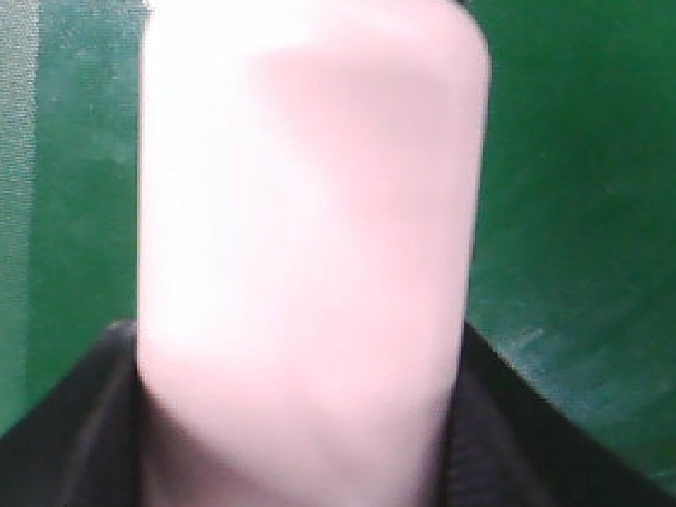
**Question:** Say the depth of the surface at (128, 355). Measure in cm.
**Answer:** ~10.5 cm.

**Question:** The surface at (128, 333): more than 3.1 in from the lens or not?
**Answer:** Yes.

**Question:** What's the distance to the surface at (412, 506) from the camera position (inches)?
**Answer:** ~3.0 in.

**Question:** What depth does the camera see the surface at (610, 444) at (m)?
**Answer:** ~0.285 m.

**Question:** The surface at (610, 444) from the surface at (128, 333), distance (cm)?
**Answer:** ~21.4 cm.

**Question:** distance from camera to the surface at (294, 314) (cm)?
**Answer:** ~9.6 cm.

